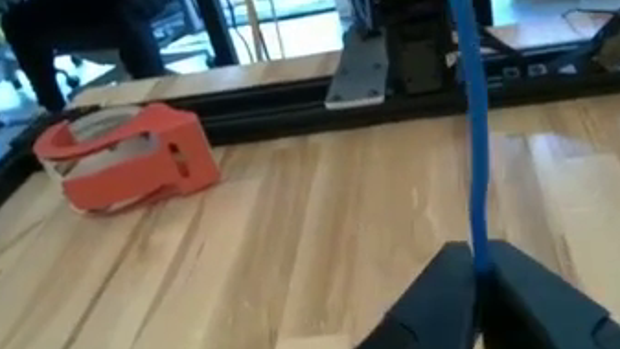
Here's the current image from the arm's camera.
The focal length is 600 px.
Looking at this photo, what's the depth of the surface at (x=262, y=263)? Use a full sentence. Along the camera's viewing axis, the surface at (x=262, y=263) is 387 millimeters out.
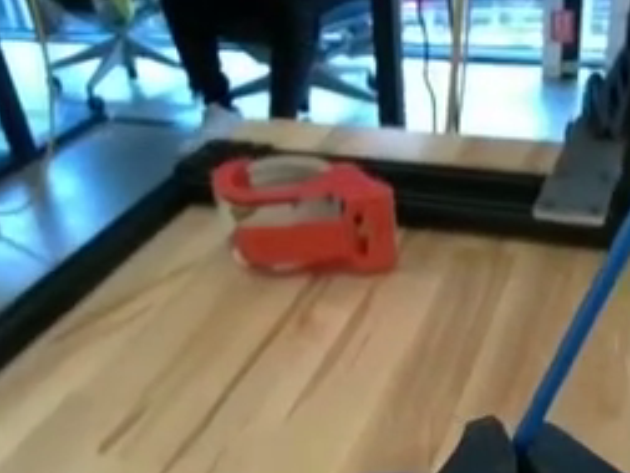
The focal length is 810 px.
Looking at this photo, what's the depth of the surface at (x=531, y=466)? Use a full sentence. Along the camera's viewing axis, the surface at (x=531, y=466) is 84 millimeters out.
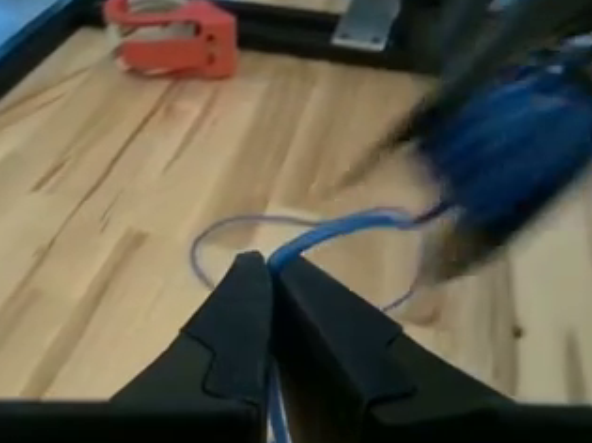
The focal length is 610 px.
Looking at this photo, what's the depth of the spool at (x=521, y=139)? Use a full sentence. Along the camera's viewing axis, the spool at (x=521, y=139) is 143 millimeters out.
